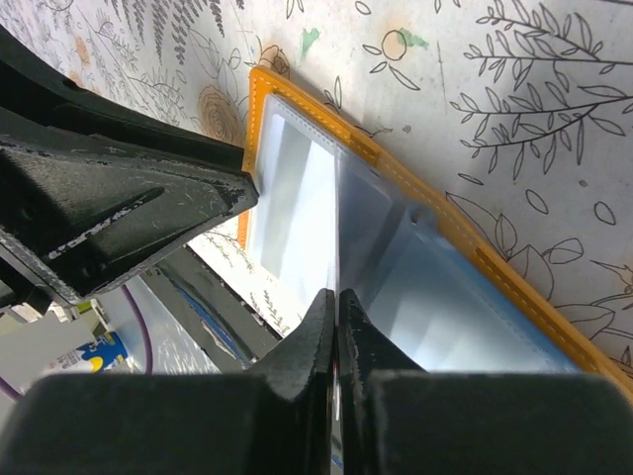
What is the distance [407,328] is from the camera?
0.144m

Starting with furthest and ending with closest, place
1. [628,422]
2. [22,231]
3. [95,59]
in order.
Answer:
[95,59] → [22,231] → [628,422]

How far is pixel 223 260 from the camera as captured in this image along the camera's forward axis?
274mm

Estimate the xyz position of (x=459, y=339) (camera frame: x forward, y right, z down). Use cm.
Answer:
(12.7, 4.3, 3.1)

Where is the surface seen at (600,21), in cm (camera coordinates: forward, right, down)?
(8.0, 5.6, -4.2)

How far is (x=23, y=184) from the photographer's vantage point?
6.12 inches

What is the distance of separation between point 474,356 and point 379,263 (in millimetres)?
41

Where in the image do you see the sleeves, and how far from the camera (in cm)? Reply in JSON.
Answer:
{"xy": [432, 287], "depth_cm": 12.7}

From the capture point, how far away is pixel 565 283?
0.353 feet

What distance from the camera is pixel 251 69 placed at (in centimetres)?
16.4

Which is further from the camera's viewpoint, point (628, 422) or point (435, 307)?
point (435, 307)

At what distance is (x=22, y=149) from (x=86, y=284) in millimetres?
58

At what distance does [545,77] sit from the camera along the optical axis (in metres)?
0.092

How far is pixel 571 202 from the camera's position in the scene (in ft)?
0.322

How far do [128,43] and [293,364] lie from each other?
0.237m

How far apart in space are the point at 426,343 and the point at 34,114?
168mm

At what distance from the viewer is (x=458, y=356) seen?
0.429 feet

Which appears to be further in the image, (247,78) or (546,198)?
(247,78)
